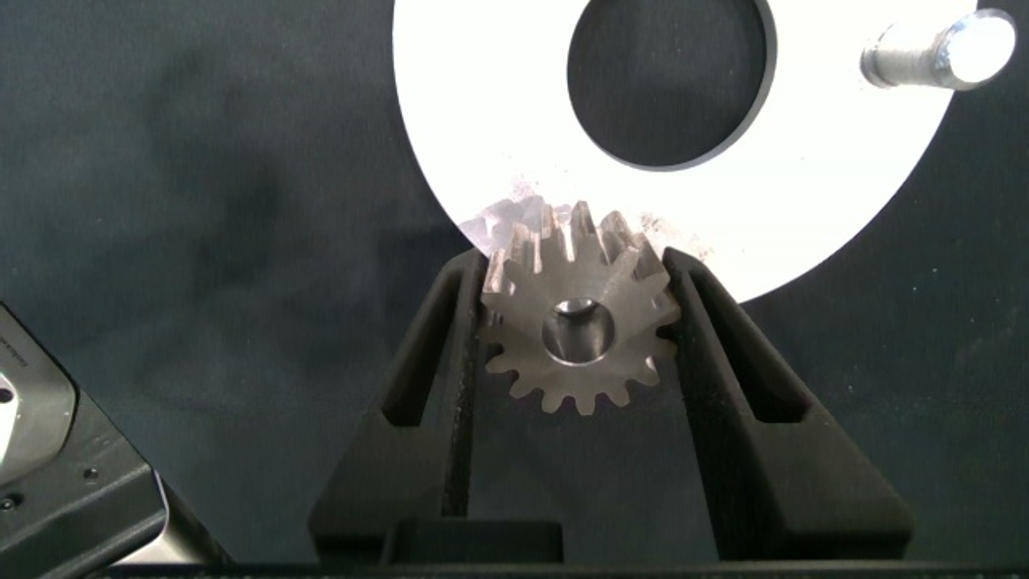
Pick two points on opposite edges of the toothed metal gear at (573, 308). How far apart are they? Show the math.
Actual span ≈ 3.9 cm
Edge pixels: (483, 302), (677, 315)
Apparent span = √((677 − 483)² + (315 − 302)²) = 194 px
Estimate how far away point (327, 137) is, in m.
0.148
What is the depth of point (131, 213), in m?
0.163
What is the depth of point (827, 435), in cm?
7.3
